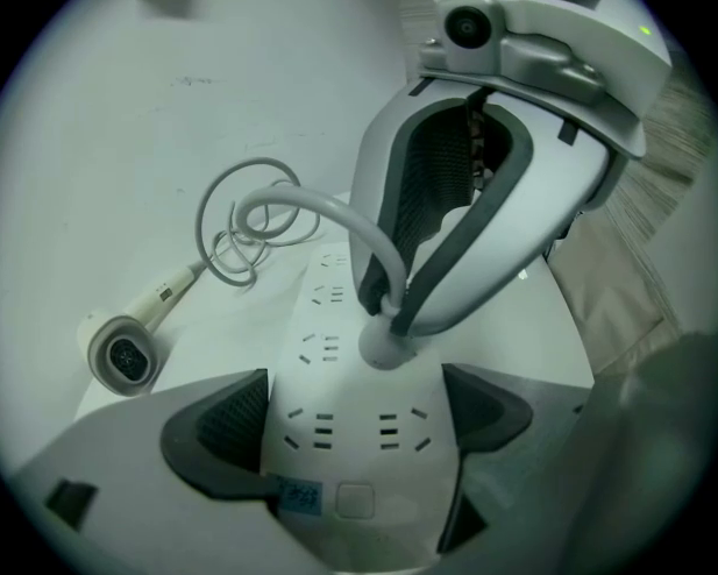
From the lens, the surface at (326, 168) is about 526mm away.
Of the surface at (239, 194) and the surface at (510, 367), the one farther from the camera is the surface at (239, 194).
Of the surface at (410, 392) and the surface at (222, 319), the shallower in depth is the surface at (410, 392).
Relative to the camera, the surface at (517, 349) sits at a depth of 104mm.
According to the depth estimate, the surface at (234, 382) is 69mm from the camera.
